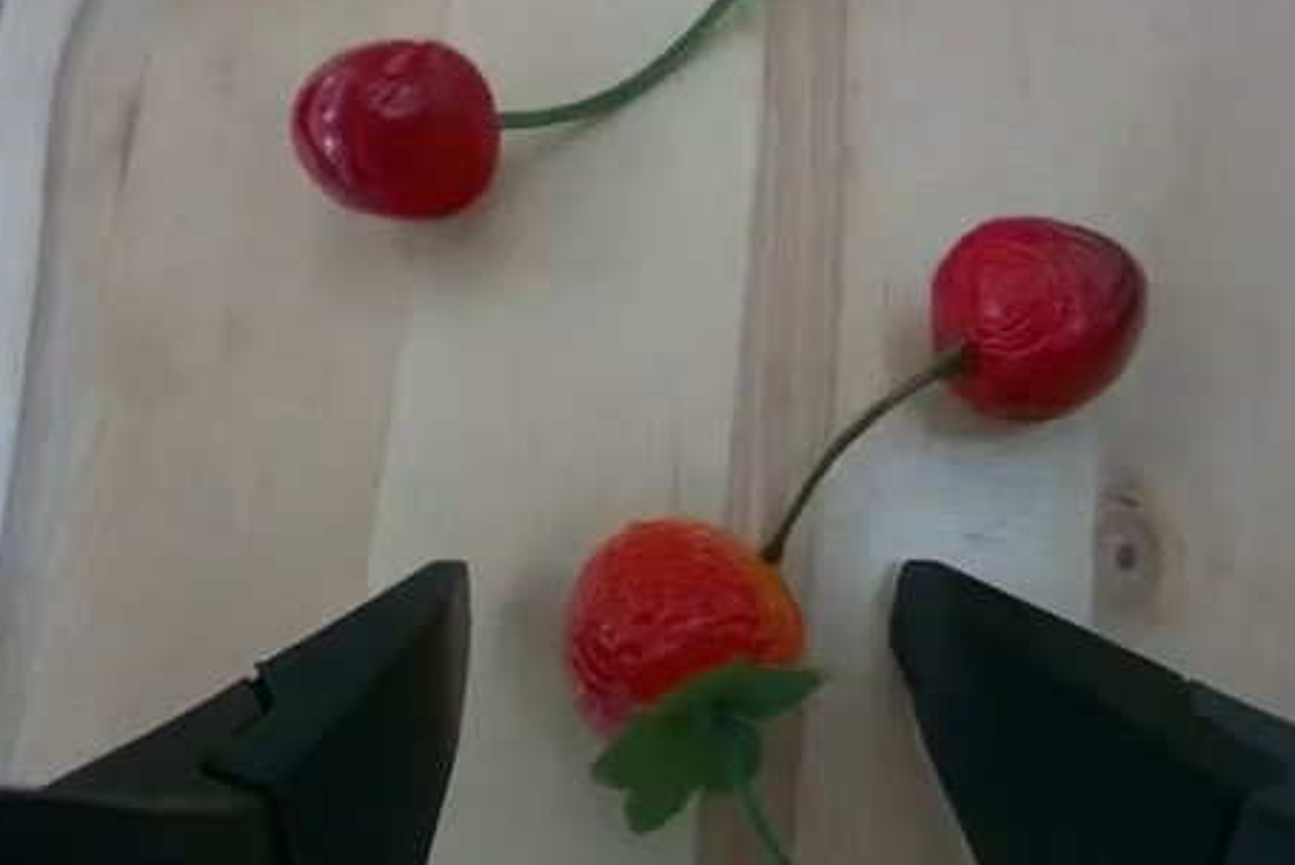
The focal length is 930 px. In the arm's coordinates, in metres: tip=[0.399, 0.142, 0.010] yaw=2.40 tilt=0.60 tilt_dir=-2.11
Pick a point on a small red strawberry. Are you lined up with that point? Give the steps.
Small red strawberry: at (671, 635)
Spot straight below the gripper: (688, 601)
Error right in the picture ≈ -0.002 m
Error up in the picture ≈ -0.004 m
Picture right, in the arm's axes = (cos(yaw), sin(yaw)) = (cos(2.40), sin(2.40)) = (-0.737, 0.675)
Picture up, in the arm's axes = (-sin(yaw), cos(yaw)) = (-0.675, -0.737)
Move = error right * picture right + error up * picture up = -0.002 * (-0.737, 0.675) + (-0.004) * (-0.675, -0.737) = (0.004, 0.002) m
New position = tip + move = (0.399, 0.142) + (0.004, 0.002) = (0.403, 0.144) m
Distance to move = sqrt(0.004^2 + 0.002^2) = 0.004 m
Lined up (within 0.02 m)? 0.004 < 0.02, so yes
